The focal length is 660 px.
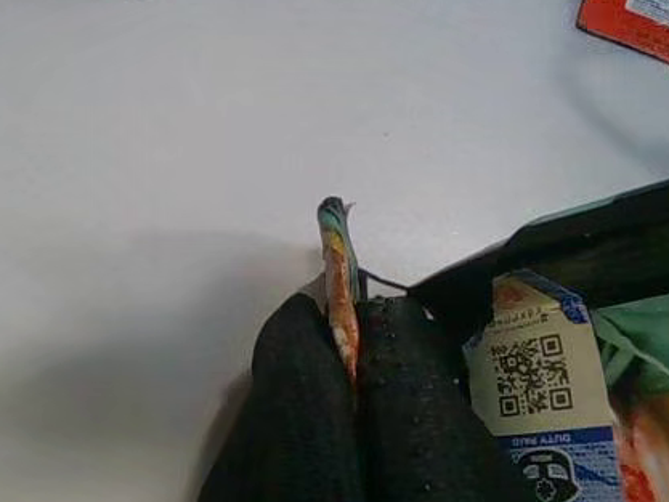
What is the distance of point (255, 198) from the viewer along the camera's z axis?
0.131 m

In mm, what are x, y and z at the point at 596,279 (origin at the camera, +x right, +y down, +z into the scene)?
(35, 4, 89)

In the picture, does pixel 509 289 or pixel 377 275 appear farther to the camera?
pixel 377 275

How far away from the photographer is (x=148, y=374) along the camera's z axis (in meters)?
0.103

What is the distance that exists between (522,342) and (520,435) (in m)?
0.013

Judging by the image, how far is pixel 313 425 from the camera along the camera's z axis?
0.064m

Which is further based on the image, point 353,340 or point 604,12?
point 604,12

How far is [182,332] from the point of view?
0.109 meters

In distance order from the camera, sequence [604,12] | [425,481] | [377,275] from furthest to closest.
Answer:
[604,12] → [377,275] → [425,481]

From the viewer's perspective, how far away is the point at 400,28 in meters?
0.179

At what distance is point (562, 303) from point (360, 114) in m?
0.078

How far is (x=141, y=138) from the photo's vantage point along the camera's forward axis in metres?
0.134

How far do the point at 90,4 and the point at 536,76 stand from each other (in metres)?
0.117

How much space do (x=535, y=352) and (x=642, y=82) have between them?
0.129 metres

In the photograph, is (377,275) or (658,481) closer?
(658,481)

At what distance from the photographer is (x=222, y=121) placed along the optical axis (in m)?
0.143

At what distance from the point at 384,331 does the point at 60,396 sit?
52mm

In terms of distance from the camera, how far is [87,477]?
91 mm

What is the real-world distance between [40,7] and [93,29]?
15 mm

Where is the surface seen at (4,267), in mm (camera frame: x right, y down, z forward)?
(-58, 3, 108)

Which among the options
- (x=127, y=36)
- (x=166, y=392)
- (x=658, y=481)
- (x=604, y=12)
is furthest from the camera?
(x=604, y=12)

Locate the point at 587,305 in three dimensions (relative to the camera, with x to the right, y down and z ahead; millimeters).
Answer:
(34, 8, 91)

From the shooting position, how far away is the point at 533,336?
92 millimetres
